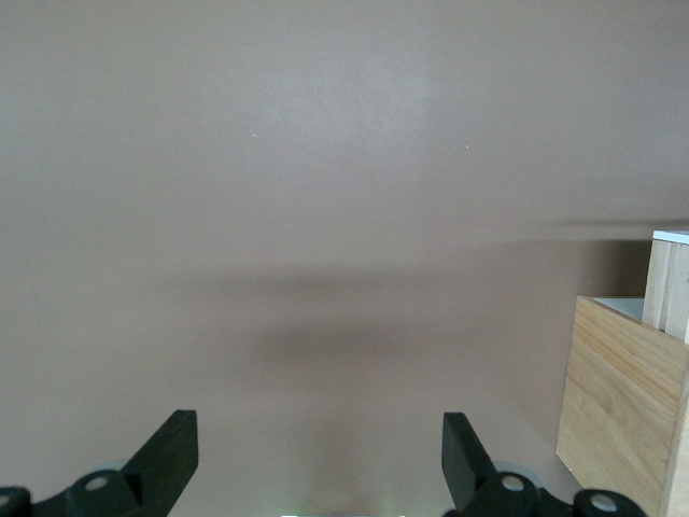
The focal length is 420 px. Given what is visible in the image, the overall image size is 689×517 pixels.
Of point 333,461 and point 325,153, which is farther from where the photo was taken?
point 333,461

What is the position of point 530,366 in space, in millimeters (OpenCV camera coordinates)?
(270, 153, 615)

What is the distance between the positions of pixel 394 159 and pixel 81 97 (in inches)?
15.93

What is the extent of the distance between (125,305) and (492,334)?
522 millimetres

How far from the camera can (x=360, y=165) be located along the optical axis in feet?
1.799

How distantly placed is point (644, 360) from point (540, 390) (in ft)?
0.615

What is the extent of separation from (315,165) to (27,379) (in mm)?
516

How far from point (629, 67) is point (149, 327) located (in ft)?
2.400

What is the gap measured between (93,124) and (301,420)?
1.625 feet

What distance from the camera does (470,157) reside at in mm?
551

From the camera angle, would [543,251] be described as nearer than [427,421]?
Yes

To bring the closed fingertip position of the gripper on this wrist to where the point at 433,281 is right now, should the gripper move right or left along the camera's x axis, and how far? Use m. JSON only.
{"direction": "right", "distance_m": 0.130}

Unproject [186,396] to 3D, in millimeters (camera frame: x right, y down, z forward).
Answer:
(-236, 196, 609)

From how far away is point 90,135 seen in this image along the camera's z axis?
0.530m

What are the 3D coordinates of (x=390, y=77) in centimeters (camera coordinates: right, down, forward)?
(5.4, -23.6, 52.7)

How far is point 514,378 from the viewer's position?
618mm

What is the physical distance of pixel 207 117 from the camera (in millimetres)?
530

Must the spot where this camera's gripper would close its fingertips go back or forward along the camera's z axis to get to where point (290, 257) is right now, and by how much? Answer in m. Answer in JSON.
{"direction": "forward", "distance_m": 0.407}

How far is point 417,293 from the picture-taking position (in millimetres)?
587

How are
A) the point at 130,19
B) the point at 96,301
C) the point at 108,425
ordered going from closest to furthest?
the point at 130,19
the point at 96,301
the point at 108,425

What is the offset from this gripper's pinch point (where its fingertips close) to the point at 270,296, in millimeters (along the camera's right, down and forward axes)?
(-97, -16, 417)

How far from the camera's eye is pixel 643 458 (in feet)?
1.502

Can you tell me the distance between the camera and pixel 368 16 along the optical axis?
511 millimetres

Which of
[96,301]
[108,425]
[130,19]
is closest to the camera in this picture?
[130,19]

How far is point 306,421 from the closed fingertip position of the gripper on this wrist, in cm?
49.5

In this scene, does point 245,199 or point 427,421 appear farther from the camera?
point 427,421

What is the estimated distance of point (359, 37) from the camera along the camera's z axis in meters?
0.516
